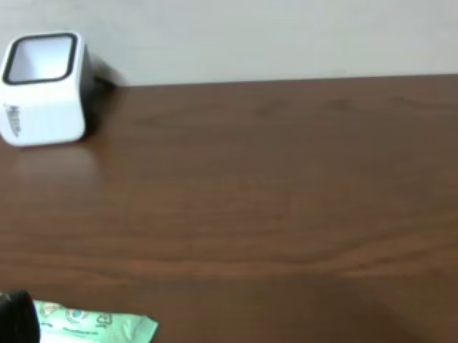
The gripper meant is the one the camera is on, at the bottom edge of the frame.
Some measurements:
What left-right and up-down translation of the end effector aligns it with the teal packet, leaving depth alone?
1) left by 3.7 in, up by 4.9 in
2) right by 3.7 in, up by 4.9 in
3) right by 3.7 in, down by 4.9 in
4) left by 3.7 in, down by 4.9 in
4)

Going 8.6 in along the direction the fingers point: short of the teal packet still?
1) No
2) Yes
1)

Tell me whether the jaws would still fall short of the white barcode scanner once pushed 6 in along their axis.
1) Yes
2) No
1)

Give the horizontal offset in the image from the fingertips to the white barcode scanner.
1) right by 8.8 in
2) left by 8.8 in
2)

